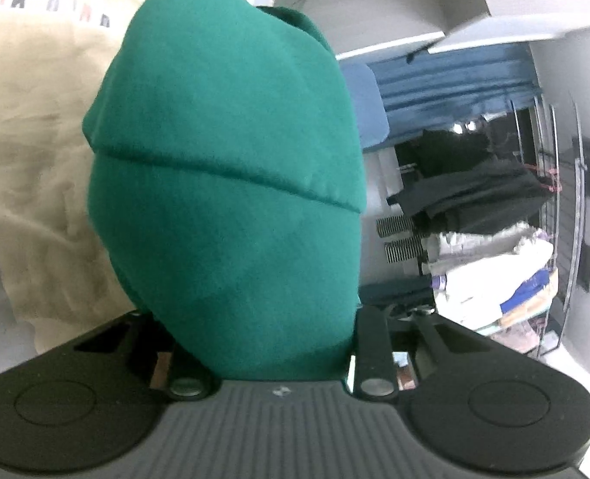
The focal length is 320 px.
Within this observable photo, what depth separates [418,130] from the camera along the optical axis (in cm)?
223.3

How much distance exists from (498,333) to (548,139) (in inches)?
60.88

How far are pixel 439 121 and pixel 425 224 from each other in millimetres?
1026

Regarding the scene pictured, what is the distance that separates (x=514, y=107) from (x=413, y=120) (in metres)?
0.895

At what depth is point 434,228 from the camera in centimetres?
159.0

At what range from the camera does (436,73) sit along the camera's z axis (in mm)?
2049

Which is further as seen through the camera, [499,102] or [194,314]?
[499,102]

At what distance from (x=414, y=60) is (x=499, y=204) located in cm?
134.9

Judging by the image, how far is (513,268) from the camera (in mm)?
1402

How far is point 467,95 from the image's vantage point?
6.832ft

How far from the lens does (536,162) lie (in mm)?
2043

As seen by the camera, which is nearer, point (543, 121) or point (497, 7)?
point (497, 7)

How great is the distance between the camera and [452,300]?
1542mm

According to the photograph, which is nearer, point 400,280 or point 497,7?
point 497,7

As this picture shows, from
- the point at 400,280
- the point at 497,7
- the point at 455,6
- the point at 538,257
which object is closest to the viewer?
the point at 497,7

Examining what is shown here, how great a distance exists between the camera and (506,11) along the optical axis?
72.8cm

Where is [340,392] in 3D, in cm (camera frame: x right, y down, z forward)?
(1.0, 3.3, 6.3)

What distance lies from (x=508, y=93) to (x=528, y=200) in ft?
4.375

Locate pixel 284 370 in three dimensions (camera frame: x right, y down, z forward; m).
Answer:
(-0.003, 0.033, 0.077)

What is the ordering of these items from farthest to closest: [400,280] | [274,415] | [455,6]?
[400,280] → [455,6] → [274,415]

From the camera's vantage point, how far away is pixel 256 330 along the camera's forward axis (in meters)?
0.072

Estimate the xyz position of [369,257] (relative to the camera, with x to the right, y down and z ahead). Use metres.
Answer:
(0.657, 0.165, 2.799)

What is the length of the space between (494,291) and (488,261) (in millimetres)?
167
